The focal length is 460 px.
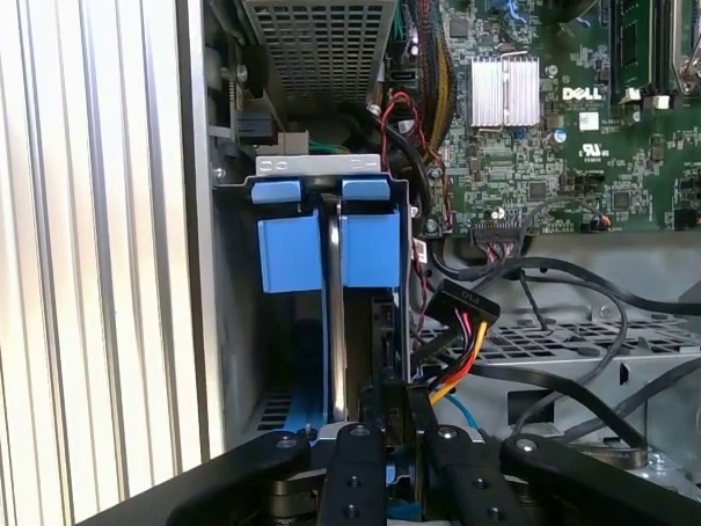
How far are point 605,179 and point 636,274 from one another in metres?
0.073

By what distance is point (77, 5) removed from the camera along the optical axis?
30.1 cm

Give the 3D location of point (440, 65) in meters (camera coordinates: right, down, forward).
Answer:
(0.046, -0.100, 0.231)

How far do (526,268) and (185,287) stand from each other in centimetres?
23.0

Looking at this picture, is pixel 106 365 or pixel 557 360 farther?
pixel 106 365

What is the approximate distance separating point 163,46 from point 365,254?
0.790 feet

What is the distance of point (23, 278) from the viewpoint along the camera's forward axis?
1.014 ft

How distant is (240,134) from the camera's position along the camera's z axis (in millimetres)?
174

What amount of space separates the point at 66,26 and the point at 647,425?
0.420 metres

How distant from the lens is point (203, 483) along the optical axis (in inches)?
3.44

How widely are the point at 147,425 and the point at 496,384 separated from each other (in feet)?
0.781

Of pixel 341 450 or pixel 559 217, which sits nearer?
pixel 341 450

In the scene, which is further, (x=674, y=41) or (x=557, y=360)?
(x=674, y=41)

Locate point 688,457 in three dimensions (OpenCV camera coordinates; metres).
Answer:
(0.152, 0.087, 0.201)

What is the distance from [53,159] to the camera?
1.000ft

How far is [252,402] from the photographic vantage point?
22.2 cm

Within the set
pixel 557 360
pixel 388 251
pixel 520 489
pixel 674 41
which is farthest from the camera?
pixel 674 41

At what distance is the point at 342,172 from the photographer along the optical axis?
15.9 cm

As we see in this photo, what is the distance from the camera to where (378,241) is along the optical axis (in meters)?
0.158

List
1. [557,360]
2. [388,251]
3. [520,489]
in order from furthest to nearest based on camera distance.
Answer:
[557,360] → [388,251] → [520,489]

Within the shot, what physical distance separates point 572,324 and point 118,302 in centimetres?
30.9

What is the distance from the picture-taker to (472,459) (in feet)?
0.307

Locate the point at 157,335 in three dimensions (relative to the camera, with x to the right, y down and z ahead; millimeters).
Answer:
(-133, 50, 315)
